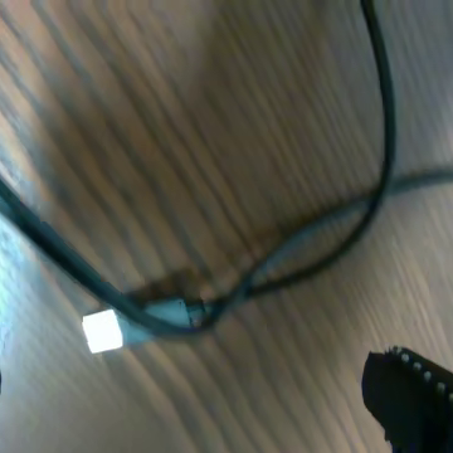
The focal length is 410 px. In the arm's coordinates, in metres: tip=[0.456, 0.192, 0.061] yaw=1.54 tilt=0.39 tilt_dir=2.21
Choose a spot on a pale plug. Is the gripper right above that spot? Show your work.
Pale plug: at (103, 330)
Spot straight below the gripper: (127, 277)
Gap right in the picture ≈ -0.009 m
Gap up in the picture ≈ -0.020 m
Picture right, in the arm's axes = (cos(yaw), sin(yaw)) = (cos(1.54), sin(1.54)) = (0.031, 1.000)
Picture up, in the arm's axes = (-sin(yaw), cos(yaw)) = (-1.000, 0.031)
Move = gap right × picture right + gap up × picture up = -0.009 × (0.031, 1.000) + (-0.020) × (-1.000, 0.031) = (0.020, -0.010) m
Target = tip + move = (0.456, 0.192) + (0.020, -0.010) = (0.476, 0.182) m
Distance to move = √(0.020² + (-0.010)²) = 0.022 m
Lined up (within 0.02 m)? 0.022 ≥ 0.02, so no
